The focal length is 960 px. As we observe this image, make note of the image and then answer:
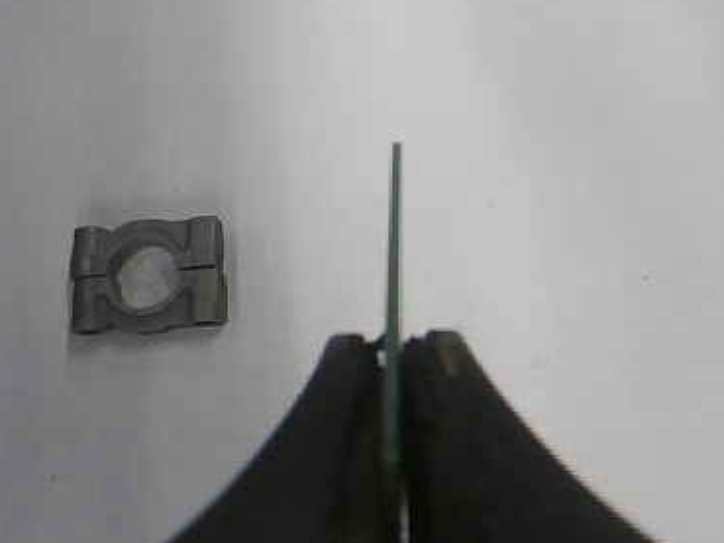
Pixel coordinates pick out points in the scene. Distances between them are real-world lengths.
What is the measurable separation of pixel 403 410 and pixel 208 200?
0.26 meters

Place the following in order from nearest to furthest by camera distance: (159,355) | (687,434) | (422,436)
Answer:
(422,436) < (687,434) < (159,355)

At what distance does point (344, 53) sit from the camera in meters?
0.37

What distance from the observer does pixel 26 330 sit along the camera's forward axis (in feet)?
1.15

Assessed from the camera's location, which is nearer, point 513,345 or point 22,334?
point 513,345

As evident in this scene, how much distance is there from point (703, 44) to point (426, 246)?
12.8 centimetres

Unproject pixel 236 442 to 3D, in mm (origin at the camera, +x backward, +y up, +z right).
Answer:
(-333, -57, -42)

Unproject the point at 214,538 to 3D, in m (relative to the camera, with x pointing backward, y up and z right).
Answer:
(-0.074, -0.020, -0.011)

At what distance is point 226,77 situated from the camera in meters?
0.37

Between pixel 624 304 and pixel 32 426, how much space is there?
207 mm

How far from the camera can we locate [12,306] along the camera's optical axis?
35.4 centimetres

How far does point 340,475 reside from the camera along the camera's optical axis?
3.34 inches

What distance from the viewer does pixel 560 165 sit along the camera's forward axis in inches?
13.54

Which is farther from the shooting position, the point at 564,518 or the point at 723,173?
the point at 723,173

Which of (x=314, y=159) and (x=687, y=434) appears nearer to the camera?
(x=687, y=434)

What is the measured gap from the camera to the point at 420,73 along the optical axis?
0.36m

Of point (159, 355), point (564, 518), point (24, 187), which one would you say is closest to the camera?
point (564, 518)

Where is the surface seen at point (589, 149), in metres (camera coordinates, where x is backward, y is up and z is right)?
(-0.344, 0.044, 0.082)

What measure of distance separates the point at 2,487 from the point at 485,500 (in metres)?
0.29

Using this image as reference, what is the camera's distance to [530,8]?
36.1 cm

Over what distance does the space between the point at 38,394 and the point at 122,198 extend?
0.245 ft

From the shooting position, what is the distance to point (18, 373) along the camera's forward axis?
0.35 metres

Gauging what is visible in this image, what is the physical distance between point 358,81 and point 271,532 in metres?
0.30
